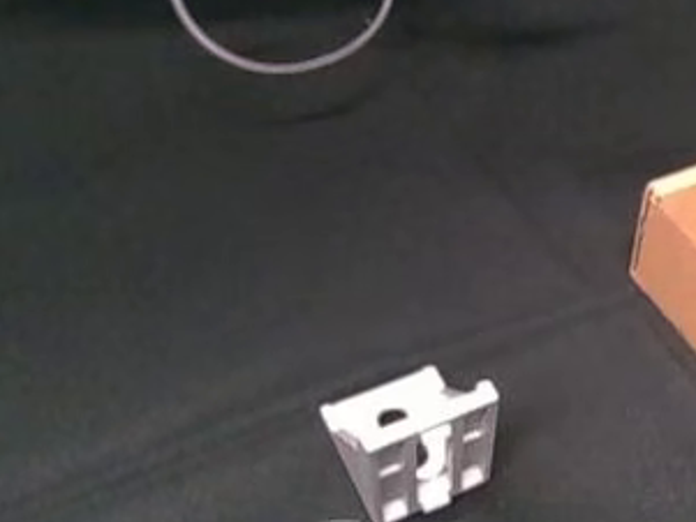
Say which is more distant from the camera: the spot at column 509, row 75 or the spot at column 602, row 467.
the spot at column 509, row 75

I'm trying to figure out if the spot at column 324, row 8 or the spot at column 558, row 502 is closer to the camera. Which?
the spot at column 558, row 502

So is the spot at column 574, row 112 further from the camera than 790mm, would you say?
no

